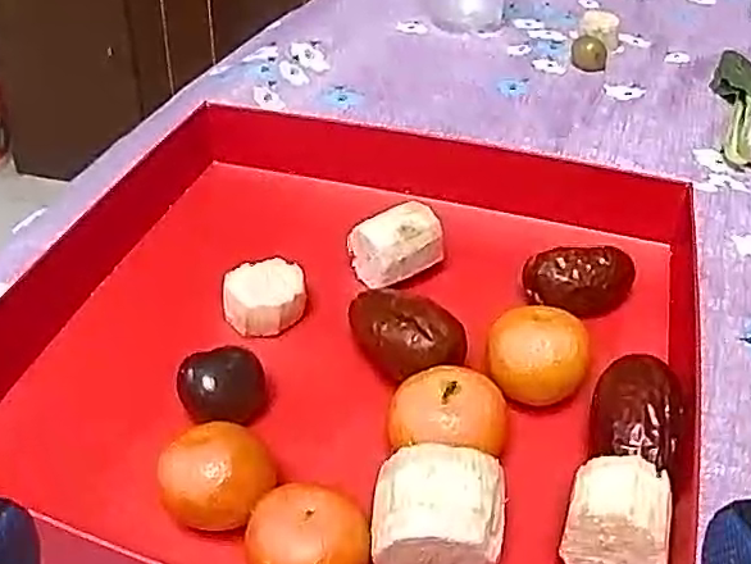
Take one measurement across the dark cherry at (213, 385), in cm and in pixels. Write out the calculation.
True span ≈ 3.0 cm
Opposite edges: (176, 385), (267, 385)
Apparent span = 267 - 176 = 91 px
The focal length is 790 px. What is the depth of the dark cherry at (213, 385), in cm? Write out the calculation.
Distance = focal length * true span / apparent span = 790 * 3.0 / 91 = 26.0 cm
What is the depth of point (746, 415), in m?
0.265
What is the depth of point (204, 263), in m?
0.320
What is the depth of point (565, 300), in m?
0.293
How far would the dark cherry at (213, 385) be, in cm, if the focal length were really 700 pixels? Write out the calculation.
Distance = focal length * true span / apparent span = 700 * 3.0 / 91 = 23.1 cm
